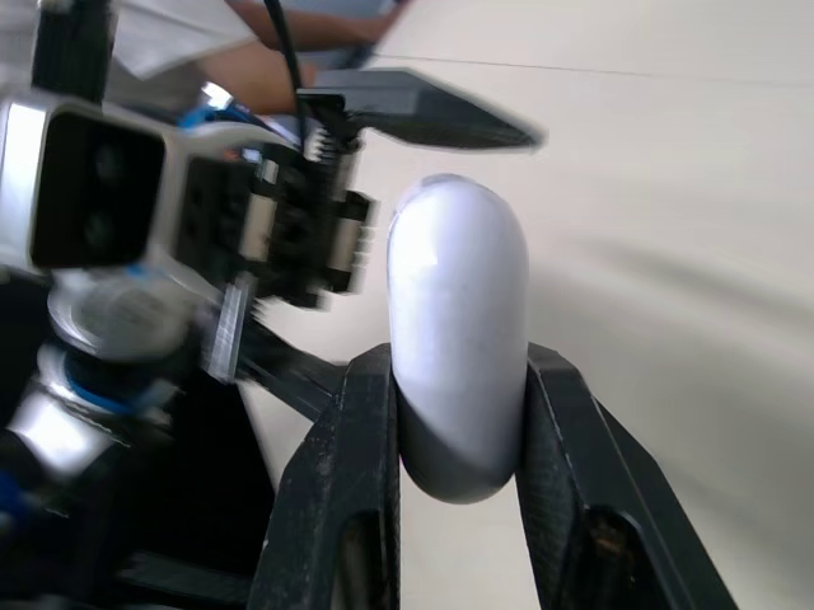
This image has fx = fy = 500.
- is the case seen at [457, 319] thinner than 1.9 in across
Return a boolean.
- true
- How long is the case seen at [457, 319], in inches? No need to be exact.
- roughly 2 in
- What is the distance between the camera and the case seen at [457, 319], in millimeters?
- roughly 71 mm
